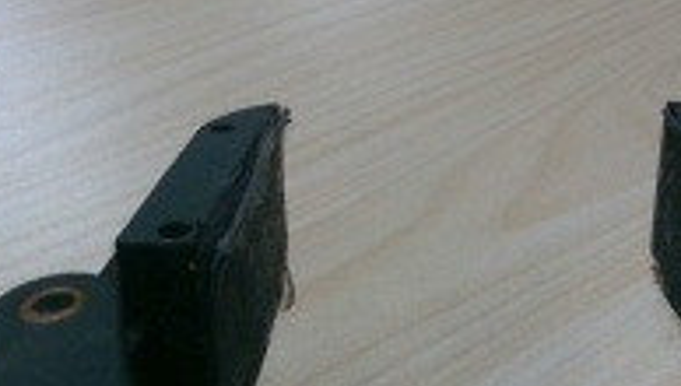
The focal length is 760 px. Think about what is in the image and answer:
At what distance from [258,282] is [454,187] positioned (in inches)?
4.60

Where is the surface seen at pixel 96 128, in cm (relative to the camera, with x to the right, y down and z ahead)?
(-6.9, -1.9, 22.6)

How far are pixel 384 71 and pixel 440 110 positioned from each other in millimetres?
27

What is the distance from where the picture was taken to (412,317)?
16.8cm

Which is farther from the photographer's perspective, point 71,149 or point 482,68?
point 482,68

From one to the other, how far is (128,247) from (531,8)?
0.756 feet

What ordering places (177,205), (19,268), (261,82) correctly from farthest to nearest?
(261,82) > (19,268) > (177,205)

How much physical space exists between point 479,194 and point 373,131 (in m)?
0.04

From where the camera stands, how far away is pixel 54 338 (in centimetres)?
6.6

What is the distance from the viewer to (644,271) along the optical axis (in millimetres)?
173

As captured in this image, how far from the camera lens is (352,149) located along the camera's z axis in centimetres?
21.3

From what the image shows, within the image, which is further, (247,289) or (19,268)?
(19,268)

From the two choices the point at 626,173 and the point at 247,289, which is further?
the point at 626,173

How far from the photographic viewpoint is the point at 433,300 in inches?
6.76

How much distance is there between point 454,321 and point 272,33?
0.14 m

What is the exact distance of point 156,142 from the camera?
0.721 ft

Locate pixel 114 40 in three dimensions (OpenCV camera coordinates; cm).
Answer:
(-7.6, -5.2, 26.4)

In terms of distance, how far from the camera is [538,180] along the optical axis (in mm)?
199

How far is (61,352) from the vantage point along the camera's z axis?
0.212 feet

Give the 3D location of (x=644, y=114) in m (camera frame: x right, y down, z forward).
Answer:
(0.091, -0.023, 0.218)

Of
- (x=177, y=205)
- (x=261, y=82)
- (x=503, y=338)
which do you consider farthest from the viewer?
(x=261, y=82)

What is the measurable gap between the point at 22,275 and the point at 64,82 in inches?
3.21

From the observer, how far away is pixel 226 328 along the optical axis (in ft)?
0.25
